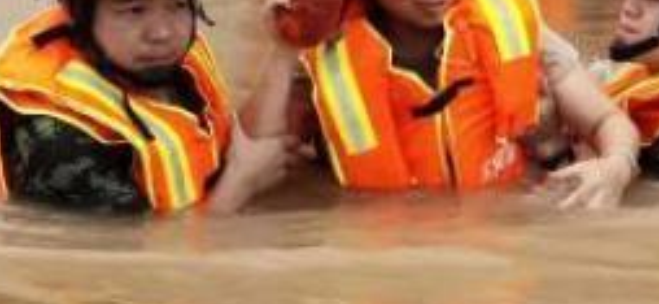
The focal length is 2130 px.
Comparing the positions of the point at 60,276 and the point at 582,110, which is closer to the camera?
the point at 60,276

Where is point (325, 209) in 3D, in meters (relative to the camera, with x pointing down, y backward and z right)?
(0.13, -5.06, -0.01)

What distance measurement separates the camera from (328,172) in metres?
5.28

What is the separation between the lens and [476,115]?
5.21 meters

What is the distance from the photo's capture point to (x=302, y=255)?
15.0ft

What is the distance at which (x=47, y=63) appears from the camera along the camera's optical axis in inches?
189

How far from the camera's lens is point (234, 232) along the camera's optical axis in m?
4.80

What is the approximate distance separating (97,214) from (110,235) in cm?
16

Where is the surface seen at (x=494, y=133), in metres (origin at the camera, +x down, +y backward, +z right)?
(-0.04, -5.24, 0.41)

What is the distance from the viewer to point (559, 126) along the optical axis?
213 inches

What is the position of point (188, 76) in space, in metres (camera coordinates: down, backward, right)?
(-0.18, -5.01, -0.33)

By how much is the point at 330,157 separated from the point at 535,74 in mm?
543

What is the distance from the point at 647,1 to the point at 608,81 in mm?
241

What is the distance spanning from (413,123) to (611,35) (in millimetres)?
3683

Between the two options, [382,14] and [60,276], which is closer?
[60,276]

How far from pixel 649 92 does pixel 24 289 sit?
1.86m

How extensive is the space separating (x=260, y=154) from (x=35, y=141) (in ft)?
1.77

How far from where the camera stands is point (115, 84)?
4.82 metres

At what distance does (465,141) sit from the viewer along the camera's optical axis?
520 centimetres

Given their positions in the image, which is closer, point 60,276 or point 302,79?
point 60,276

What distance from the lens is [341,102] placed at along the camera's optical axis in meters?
5.10
